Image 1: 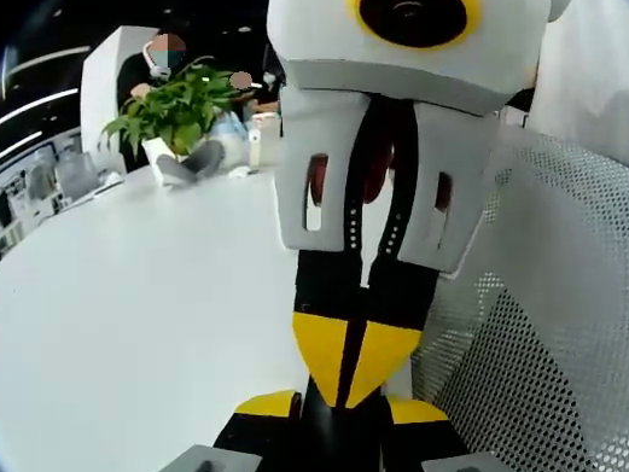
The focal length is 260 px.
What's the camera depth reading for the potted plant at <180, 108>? 51.5cm
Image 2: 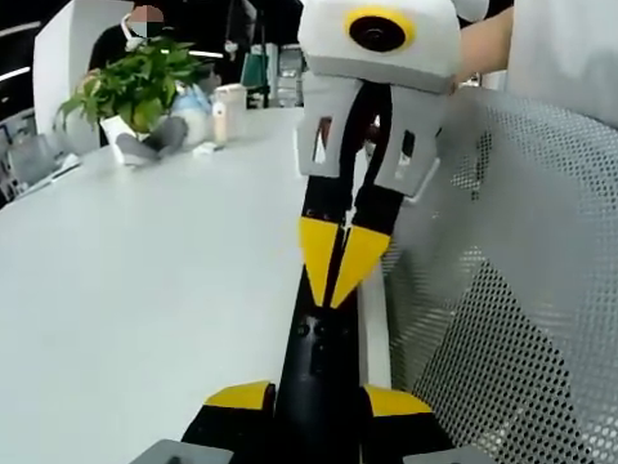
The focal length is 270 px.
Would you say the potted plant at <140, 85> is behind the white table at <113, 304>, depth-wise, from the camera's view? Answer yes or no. yes
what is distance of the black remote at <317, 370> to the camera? 11.5cm
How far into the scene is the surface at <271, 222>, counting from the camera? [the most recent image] 27.3cm
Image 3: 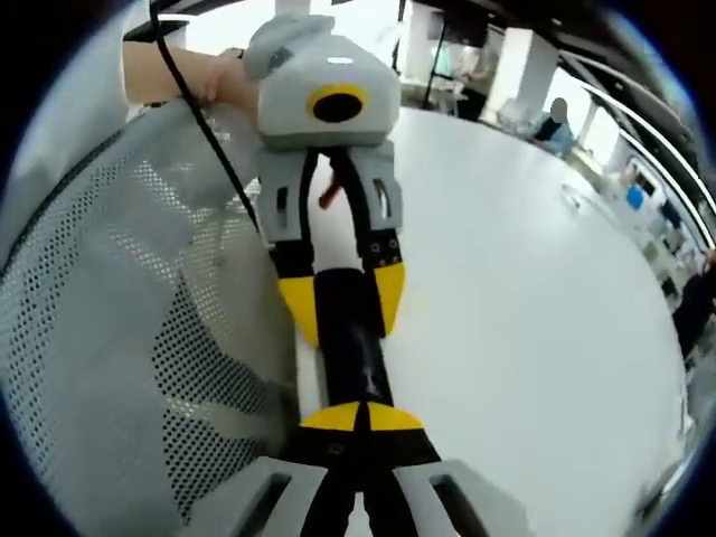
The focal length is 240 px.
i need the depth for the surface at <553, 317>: 18.7cm
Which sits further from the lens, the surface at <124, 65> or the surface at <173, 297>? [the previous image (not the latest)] the surface at <124, 65>
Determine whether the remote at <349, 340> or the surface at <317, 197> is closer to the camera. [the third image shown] the remote at <349, 340>
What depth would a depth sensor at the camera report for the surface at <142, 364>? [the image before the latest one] 12.8cm
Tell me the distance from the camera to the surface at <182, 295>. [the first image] 19.8cm
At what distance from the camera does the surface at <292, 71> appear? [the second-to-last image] 522.9cm
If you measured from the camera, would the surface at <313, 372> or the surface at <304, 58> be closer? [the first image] the surface at <304, 58>
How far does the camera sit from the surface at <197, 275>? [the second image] 20.2cm
